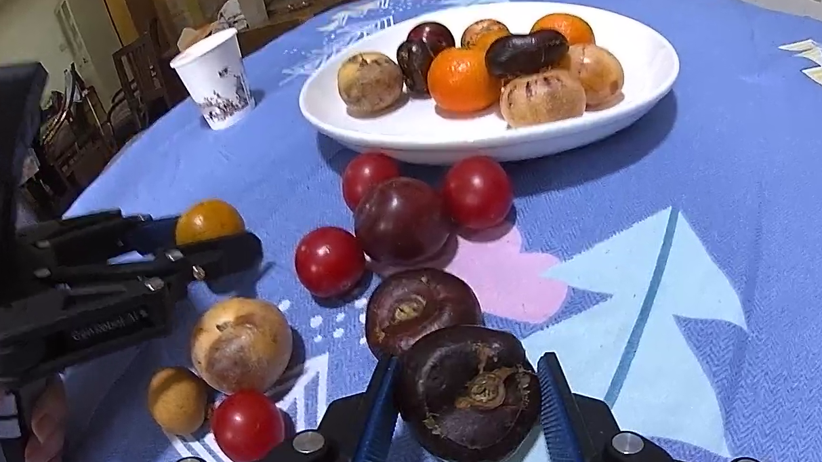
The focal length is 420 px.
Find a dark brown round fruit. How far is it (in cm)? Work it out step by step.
Position in the image: (417, 303)
Opposite edges: (365, 326), (470, 286)
Size in pixels = √((470 - 365)² + (326 - 286)²) = 112 px
True size ≈ 4.0 cm
Distance from the camera = focal length × true size / size in pixels = 420 × 4.0 / 112 = 15.0 cm
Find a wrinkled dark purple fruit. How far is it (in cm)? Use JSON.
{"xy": [413, 55], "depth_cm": 25.0}
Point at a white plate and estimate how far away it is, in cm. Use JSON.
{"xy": [473, 137], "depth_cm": 17.2}
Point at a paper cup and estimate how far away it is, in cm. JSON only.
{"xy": [209, 67], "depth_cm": 29.2}
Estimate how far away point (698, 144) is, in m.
0.211
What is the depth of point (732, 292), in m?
0.145
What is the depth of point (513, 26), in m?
0.334
